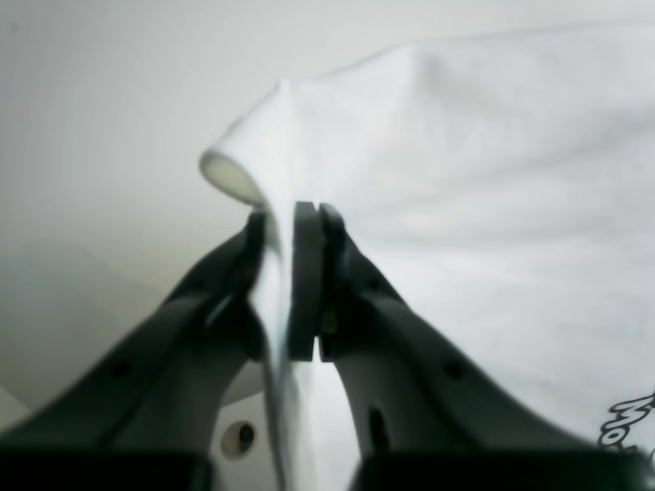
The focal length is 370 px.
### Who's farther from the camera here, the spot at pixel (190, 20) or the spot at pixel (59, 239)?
The spot at pixel (59, 239)

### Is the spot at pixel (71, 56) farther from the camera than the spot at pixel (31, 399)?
No

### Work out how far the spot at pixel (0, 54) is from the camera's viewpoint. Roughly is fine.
419 mm

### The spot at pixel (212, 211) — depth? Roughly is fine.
580 mm

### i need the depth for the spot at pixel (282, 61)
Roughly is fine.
499 mm

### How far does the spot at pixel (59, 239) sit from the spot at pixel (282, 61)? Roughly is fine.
435 mm

